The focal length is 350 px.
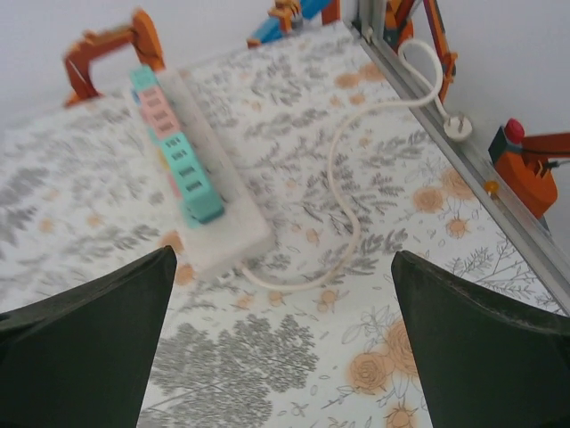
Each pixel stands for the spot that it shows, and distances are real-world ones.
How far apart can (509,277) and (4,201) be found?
55.2cm

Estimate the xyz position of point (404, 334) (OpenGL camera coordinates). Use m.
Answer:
(0.096, -0.099, -0.284)

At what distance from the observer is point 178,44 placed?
0.513 meters

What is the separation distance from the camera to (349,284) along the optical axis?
31.2 centimetres

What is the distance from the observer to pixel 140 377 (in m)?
0.117

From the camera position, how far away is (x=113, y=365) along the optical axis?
0.098 meters

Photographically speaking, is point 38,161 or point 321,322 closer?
point 321,322

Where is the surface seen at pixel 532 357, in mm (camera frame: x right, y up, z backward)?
(46, -27, -64)

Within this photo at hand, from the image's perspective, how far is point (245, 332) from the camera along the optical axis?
30.2 cm

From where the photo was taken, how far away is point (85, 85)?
516mm

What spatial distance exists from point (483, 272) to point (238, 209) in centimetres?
22.5

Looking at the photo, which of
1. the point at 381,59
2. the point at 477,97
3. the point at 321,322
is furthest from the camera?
the point at 381,59

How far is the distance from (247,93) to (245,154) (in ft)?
0.355

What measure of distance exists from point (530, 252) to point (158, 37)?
52.5 cm

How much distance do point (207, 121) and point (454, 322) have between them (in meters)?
0.405

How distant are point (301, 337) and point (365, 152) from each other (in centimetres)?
21.0

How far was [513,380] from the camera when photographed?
70 mm

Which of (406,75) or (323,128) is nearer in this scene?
(323,128)

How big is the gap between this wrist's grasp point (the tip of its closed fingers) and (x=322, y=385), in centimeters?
17.1

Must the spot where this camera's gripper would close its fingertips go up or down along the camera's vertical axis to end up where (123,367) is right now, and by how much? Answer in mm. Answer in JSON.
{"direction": "down", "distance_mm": 27}

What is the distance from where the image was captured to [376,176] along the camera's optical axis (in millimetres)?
369

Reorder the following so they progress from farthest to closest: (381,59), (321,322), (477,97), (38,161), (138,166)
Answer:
(381,59), (38,161), (138,166), (477,97), (321,322)

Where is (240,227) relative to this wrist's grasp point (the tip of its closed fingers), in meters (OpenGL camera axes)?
(-0.041, 0.005, -0.173)

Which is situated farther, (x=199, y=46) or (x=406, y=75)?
(x=199, y=46)

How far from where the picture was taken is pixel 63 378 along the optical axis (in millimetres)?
77

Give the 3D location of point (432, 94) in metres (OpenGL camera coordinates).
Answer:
(0.177, 0.144, -0.424)

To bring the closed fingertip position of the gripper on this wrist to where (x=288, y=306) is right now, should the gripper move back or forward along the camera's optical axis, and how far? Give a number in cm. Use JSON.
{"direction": "forward", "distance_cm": 16.0}
